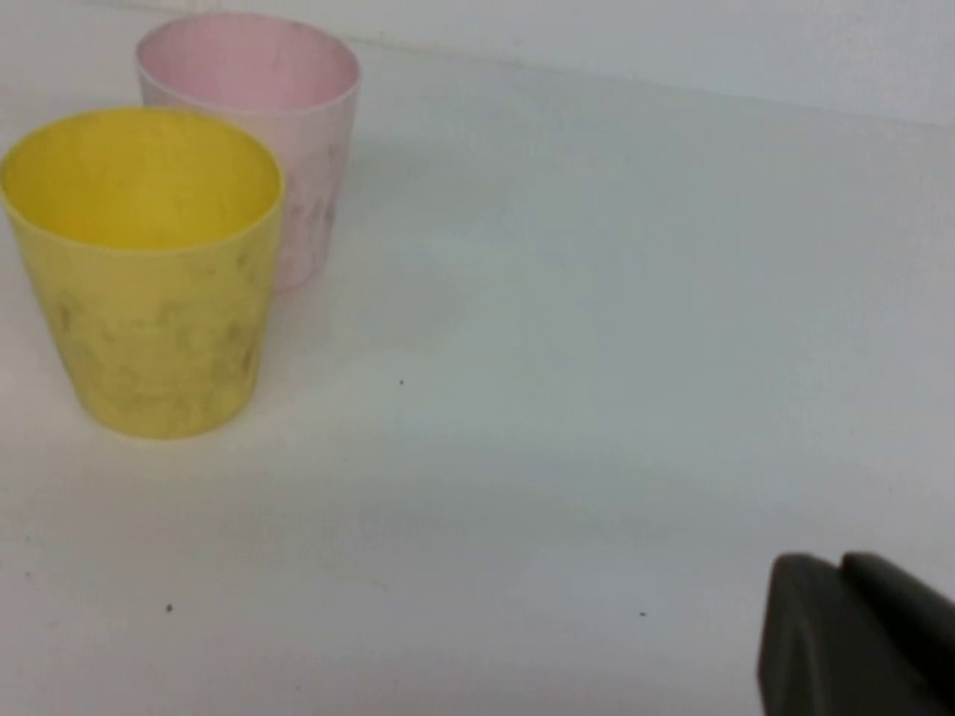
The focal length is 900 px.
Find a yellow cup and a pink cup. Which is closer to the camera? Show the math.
Yellow cup: at (151, 275), depth ≈ 23.8 cm
Pink cup: at (276, 126), depth ≈ 29.7 cm
Depths: 23.8 < 29.7
Closer to the camera: yellow cup
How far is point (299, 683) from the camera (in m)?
0.24
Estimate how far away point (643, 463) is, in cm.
32.6
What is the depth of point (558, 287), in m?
0.40
